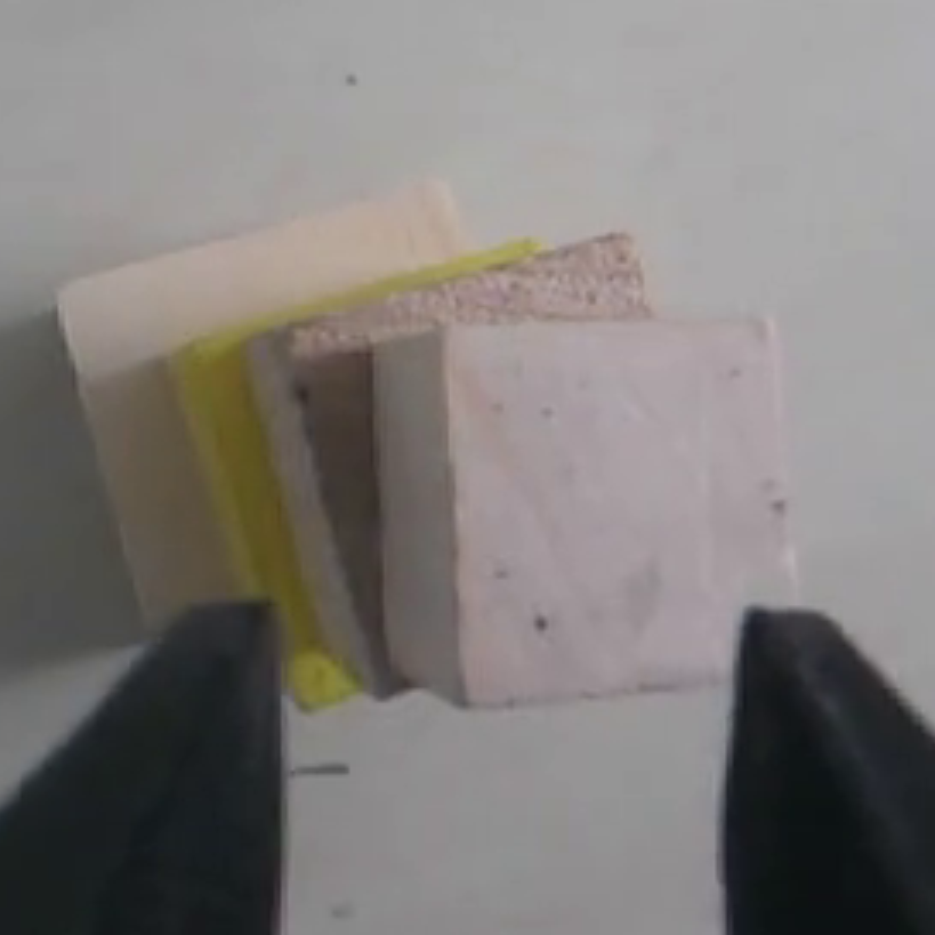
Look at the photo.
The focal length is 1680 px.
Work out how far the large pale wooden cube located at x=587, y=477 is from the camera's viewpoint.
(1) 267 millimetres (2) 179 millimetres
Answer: (2)
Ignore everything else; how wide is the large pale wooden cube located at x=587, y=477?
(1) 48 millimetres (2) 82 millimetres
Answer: (1)
